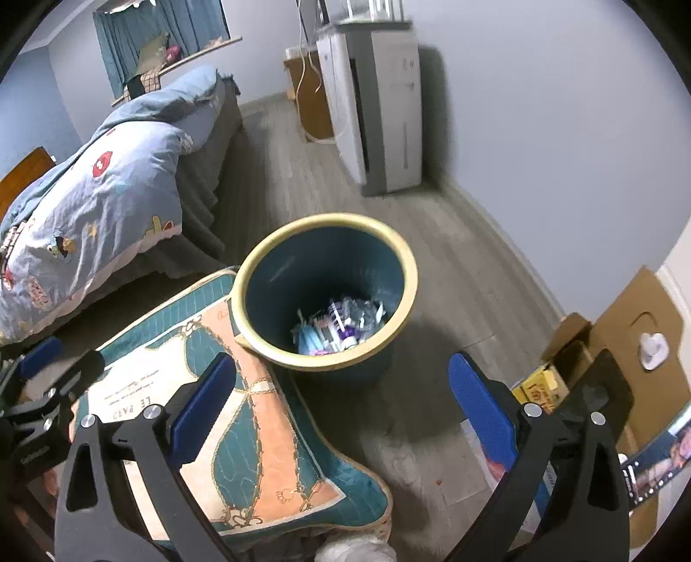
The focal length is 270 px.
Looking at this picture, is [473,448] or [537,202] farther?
[537,202]

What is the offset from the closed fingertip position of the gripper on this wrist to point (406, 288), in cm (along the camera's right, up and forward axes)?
(7.9, 3.0, 19.5)

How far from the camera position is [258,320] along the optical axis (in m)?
0.392

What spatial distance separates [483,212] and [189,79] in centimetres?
127.3

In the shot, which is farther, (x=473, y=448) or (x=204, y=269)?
(x=204, y=269)

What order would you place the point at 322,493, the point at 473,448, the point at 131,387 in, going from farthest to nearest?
the point at 473,448 > the point at 131,387 > the point at 322,493

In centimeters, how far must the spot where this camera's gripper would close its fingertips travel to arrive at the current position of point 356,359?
15.8

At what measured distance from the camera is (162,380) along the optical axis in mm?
323

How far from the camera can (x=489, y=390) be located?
2.98 inches

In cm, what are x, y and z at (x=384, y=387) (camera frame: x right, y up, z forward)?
(8.5, -21.0, 50.3)

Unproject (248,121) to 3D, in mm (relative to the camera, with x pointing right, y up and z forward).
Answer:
(-824, 1420, 1911)

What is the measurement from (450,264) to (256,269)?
499 millimetres

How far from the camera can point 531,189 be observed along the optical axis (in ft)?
1.472

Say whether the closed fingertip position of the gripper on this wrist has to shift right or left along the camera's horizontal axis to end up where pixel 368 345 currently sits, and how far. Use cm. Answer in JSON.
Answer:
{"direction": "right", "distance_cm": 2.8}

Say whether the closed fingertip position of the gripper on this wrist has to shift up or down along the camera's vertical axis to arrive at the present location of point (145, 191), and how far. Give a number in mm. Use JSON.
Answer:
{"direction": "up", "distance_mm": 219}

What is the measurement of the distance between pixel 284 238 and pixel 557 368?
16.85 inches

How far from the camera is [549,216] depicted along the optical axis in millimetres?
420

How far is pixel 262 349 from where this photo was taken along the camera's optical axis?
0.298 metres

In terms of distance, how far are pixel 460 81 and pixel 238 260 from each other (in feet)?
2.769

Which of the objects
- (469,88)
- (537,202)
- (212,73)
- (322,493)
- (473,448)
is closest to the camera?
(322,493)

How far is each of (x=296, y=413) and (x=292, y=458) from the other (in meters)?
0.075

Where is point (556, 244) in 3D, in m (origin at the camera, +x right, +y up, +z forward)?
(0.456, 0.084, 0.426)

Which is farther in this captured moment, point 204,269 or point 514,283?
point 204,269

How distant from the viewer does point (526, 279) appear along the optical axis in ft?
1.781

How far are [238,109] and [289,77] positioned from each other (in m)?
0.843

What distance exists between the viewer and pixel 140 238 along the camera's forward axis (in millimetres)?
441

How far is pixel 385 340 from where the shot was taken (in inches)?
11.28
